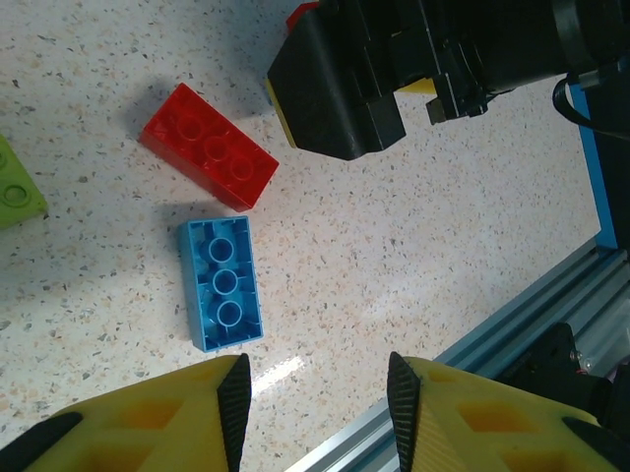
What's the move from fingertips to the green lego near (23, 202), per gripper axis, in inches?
Left by 4.6 in; up by 0.7 in; forward by 2.7 in
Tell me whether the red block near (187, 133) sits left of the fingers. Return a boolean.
True
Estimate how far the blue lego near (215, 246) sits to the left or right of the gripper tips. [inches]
Left by 2.1 in
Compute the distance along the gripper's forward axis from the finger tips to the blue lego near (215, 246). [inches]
3.9 in
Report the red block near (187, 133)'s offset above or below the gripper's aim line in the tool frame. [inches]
Up by 1.3 in
